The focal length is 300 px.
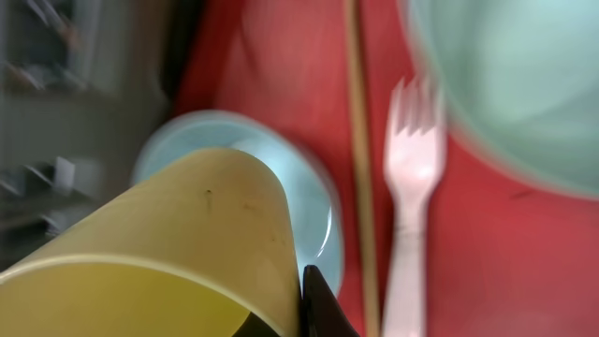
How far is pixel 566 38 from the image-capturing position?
11.7 centimetres

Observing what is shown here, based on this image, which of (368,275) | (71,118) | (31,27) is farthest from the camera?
(368,275)

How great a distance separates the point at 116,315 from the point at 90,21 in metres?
0.12

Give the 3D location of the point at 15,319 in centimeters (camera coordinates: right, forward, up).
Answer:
(-6.8, 7.3, -3.6)

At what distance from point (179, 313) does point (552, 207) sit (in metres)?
0.16

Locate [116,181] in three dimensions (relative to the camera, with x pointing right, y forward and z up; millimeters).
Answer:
(-107, 180, -8)

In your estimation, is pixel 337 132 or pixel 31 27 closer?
pixel 31 27

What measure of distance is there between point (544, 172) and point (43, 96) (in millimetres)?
215

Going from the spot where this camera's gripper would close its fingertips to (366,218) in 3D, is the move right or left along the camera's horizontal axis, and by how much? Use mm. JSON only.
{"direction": "right", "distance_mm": 38}

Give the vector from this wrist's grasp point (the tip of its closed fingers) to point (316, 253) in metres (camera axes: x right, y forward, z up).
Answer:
(0.012, 0.083, -0.015)

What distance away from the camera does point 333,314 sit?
0.06m

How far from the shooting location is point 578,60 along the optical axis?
0.12 meters

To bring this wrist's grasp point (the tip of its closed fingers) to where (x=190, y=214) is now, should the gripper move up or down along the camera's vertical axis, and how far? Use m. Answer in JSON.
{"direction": "up", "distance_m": 0.023}

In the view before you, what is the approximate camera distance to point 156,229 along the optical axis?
0.223ft

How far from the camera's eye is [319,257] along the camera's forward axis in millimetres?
177

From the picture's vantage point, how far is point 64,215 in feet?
0.54

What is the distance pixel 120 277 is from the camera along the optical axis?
102 millimetres

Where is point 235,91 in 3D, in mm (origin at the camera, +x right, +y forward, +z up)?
(-36, 181, 46)

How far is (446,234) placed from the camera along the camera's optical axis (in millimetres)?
153

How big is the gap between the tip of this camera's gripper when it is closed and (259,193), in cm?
3.1

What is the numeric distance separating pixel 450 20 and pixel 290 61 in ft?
0.26

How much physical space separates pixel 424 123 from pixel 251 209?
9.6 cm

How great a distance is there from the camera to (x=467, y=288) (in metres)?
0.15

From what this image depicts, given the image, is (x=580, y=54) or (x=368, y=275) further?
(x=368, y=275)

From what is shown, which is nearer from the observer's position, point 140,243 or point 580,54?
point 140,243

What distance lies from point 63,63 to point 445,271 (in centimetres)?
20.4

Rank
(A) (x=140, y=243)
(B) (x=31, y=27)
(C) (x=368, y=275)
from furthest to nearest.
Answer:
1. (C) (x=368, y=275)
2. (B) (x=31, y=27)
3. (A) (x=140, y=243)
